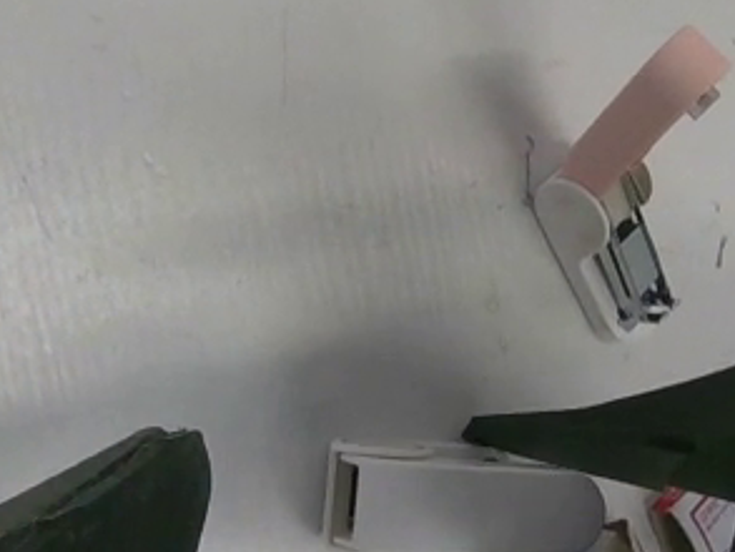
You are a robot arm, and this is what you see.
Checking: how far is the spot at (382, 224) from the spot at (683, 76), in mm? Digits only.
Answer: 86
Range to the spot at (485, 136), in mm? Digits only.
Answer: 285
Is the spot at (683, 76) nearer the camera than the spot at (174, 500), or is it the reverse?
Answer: spot at (174, 500)
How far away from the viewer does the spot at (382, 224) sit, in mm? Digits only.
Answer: 264
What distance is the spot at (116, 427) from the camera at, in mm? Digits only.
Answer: 223
